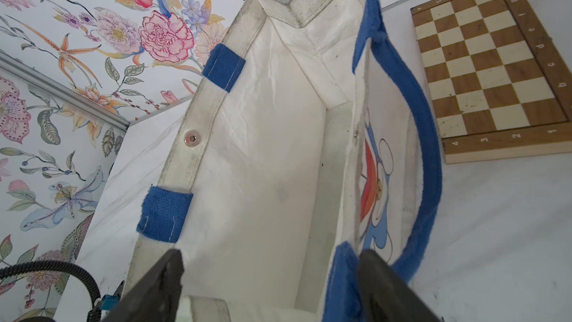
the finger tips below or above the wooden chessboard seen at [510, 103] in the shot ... below
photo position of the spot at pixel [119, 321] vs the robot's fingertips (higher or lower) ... lower
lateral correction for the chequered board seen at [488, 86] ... right
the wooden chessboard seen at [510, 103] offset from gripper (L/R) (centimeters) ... right by 26.1
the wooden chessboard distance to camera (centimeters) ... 26.7
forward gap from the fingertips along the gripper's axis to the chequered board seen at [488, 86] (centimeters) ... 21.4
